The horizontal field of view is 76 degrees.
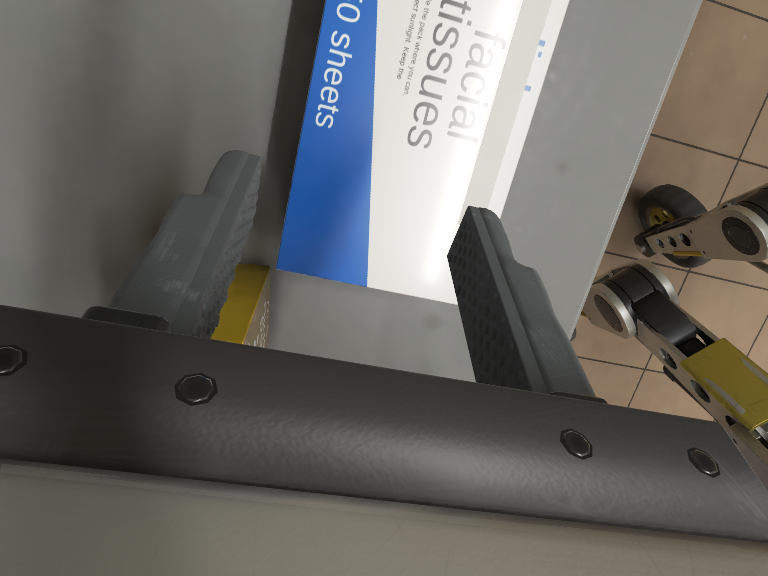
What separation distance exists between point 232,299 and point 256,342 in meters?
0.026

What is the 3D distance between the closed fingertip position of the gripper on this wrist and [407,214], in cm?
10.6

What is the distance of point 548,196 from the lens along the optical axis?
1.056 ft

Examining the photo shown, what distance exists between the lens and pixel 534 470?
62 mm

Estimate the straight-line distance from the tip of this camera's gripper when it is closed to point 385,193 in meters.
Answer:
0.102

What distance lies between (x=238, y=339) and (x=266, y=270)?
101 mm

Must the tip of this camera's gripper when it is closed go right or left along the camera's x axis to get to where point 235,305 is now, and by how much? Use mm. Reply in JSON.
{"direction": "left", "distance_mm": 67}

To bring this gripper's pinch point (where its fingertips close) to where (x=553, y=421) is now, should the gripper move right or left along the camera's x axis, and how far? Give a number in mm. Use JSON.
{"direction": "right", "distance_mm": 31}

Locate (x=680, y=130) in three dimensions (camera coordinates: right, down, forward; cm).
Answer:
(71.9, -38.2, 119.1)

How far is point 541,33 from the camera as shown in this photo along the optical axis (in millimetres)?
233

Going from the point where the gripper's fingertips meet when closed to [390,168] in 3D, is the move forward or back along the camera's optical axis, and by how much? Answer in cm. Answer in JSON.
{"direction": "forward", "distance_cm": 9.5}

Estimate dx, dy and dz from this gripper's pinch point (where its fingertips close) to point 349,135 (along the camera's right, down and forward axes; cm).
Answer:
(-1.0, -5.0, 8.7)

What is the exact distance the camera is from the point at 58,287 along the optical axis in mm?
304

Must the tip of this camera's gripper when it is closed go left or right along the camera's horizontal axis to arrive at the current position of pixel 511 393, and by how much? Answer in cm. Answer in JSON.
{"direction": "right", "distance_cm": 2.6}

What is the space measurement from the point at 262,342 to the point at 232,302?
0.049 m

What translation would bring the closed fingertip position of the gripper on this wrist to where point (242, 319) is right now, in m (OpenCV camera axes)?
(-0.059, 0.039, 0.079)

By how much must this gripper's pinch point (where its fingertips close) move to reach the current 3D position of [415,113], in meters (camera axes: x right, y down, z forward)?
(0.022, -0.061, 0.087)

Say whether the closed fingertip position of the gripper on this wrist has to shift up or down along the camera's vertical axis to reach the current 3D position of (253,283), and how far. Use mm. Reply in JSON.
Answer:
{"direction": "down", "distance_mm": 22}

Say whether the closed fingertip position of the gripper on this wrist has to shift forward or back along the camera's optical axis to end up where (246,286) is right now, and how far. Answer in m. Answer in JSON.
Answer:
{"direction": "forward", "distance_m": 0.122}

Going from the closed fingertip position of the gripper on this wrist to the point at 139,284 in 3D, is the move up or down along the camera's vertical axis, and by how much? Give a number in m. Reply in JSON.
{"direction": "down", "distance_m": 0.023}
